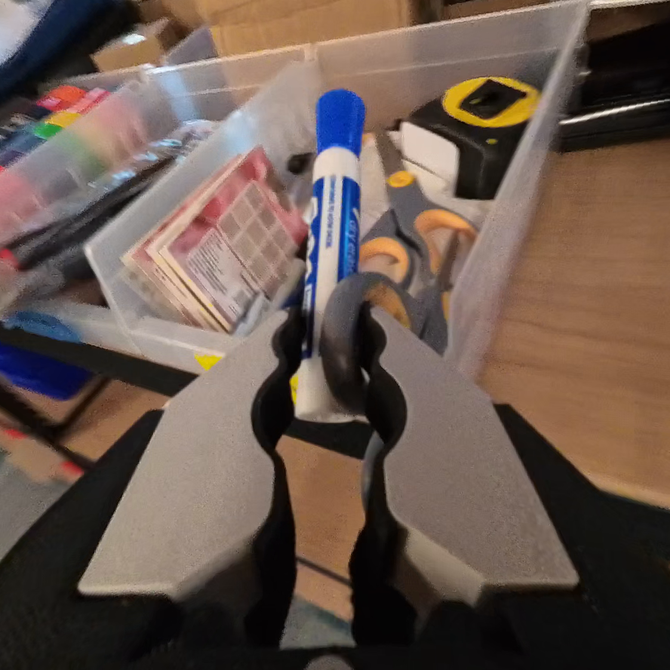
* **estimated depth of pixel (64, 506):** 3 inches
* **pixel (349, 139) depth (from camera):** 7 inches
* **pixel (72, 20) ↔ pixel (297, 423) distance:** 26 inches
